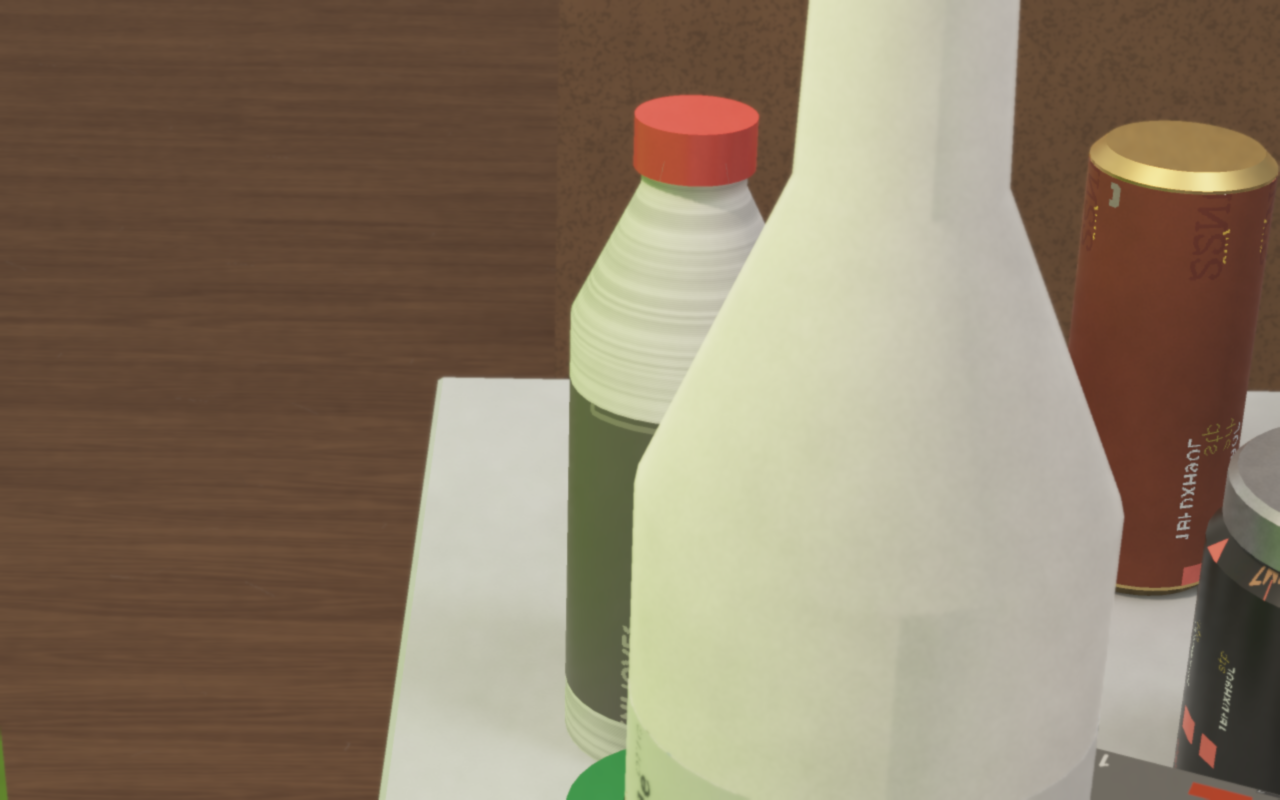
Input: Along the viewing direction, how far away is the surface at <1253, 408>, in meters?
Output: 0.860 meters
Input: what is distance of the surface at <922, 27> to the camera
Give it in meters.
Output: 0.338 meters
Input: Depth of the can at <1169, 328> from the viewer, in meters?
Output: 0.696 meters
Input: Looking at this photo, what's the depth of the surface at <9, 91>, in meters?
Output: 3.323 meters
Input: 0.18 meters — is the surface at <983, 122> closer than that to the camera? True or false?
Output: false
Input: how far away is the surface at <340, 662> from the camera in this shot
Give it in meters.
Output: 2.007 meters
